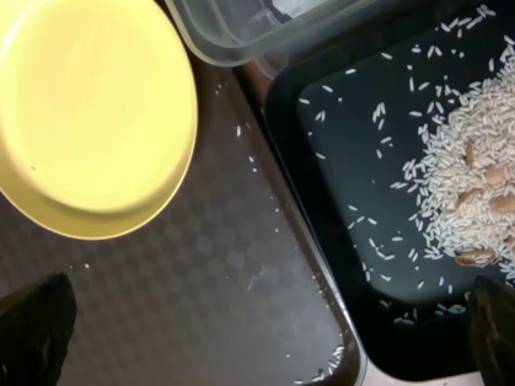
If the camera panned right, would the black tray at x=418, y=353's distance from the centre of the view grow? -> No
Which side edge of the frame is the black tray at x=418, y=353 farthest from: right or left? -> Left
